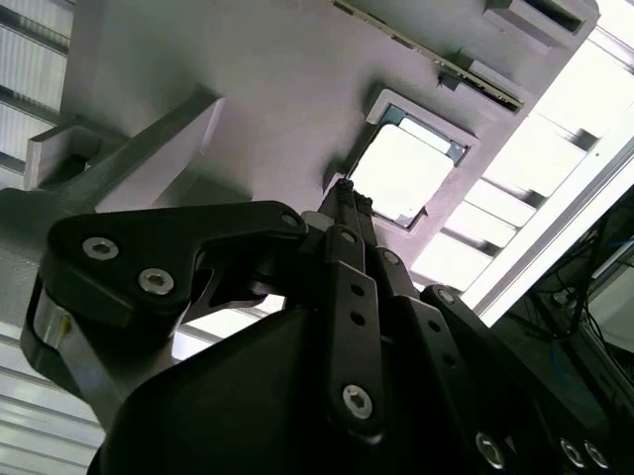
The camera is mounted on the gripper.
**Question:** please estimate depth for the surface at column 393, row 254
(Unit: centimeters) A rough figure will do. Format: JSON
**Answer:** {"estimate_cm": 13}

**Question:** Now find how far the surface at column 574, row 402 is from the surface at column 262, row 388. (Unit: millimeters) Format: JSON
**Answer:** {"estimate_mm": 1967}

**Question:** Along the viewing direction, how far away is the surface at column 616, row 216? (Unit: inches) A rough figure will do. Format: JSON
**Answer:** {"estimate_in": 43}

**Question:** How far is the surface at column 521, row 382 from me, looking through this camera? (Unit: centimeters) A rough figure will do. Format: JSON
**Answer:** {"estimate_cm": 9}

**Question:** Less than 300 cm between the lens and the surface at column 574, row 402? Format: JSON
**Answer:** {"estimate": true}

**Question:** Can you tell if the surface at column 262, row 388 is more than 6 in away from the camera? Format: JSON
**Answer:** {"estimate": false}

